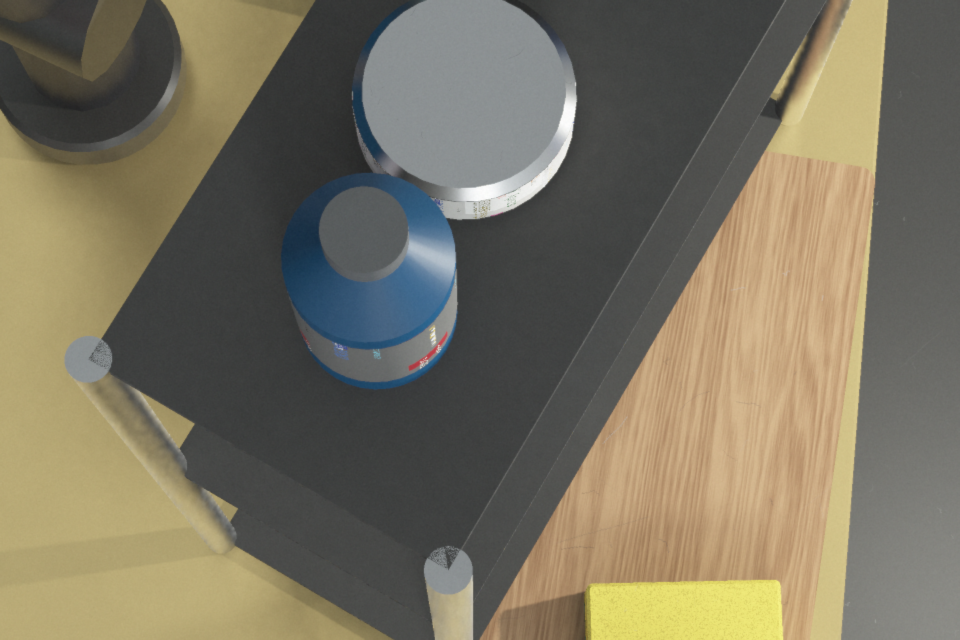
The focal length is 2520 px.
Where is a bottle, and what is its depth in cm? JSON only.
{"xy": [372, 279], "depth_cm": 85.4}
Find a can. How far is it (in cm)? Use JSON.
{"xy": [465, 102], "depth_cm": 95.1}
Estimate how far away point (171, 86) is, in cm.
150.1
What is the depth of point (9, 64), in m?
1.502
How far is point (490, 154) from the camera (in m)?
0.946
